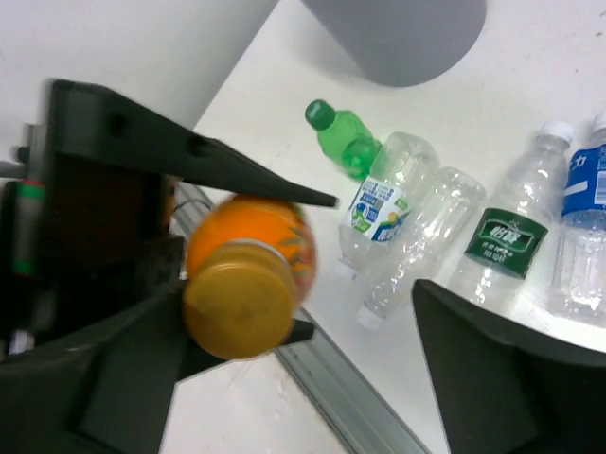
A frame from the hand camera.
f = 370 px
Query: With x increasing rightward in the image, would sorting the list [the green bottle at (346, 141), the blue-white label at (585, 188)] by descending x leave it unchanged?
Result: No
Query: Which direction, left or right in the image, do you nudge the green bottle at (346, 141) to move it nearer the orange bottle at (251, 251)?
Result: Left
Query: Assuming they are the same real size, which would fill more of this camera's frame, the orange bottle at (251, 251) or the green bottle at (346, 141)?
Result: The orange bottle
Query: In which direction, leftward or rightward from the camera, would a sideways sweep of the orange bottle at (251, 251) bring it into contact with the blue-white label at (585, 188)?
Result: Rightward
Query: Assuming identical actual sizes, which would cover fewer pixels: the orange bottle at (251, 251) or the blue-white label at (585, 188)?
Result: The blue-white label
